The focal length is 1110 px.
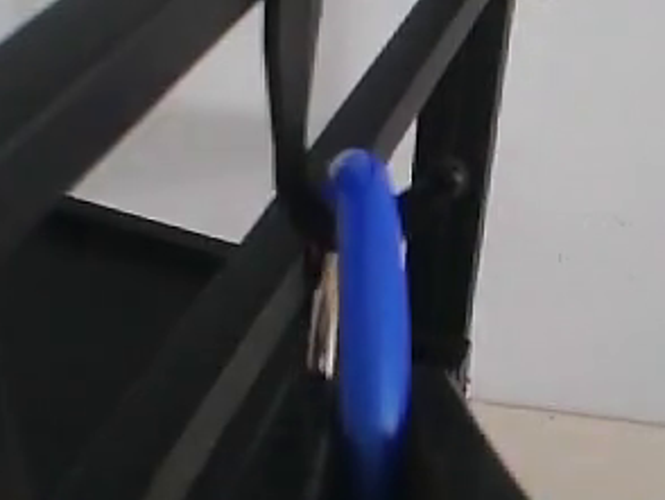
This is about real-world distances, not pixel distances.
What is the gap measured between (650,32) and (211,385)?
13.47 inches

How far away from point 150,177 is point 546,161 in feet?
0.60

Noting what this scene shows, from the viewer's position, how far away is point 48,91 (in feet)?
0.30

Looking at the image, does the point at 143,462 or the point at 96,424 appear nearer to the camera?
the point at 143,462

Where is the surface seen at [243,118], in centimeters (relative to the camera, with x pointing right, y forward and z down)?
(-3.9, 49.0, -5.8)

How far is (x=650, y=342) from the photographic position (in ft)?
1.80

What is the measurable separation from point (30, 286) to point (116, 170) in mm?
140

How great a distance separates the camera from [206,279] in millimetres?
390

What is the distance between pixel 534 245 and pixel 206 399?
1.286ft

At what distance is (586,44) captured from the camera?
0.45 m

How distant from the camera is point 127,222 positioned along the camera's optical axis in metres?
0.41

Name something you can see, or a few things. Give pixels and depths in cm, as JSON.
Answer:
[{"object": "blue sleeve", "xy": [365, 302], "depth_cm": 10.6}]

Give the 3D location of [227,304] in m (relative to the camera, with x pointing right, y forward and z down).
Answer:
(-0.015, 0.159, 0.008)

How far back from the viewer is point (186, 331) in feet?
0.51

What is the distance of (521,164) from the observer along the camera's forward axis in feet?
1.61

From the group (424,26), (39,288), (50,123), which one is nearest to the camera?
(50,123)

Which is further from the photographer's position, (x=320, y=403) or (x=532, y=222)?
(x=532, y=222)

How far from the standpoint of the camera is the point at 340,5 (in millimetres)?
453
